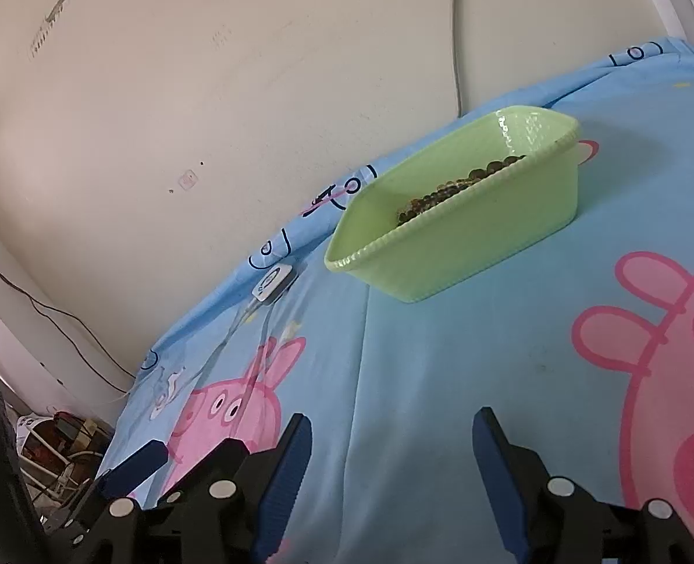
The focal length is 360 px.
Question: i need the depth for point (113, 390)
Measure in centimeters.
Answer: 74.8 cm.

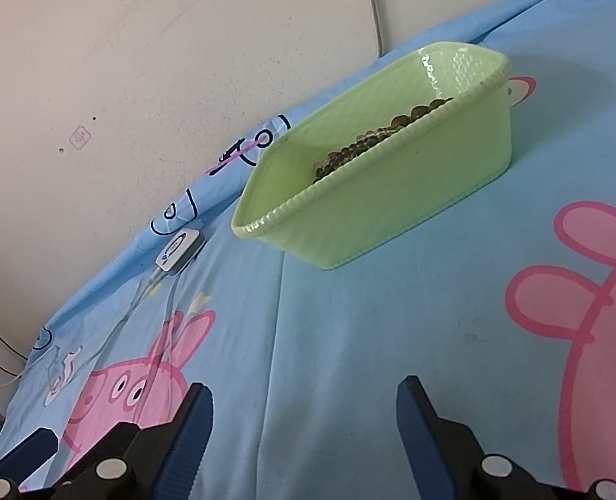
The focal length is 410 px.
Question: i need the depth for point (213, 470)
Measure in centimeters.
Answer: 16.8 cm.

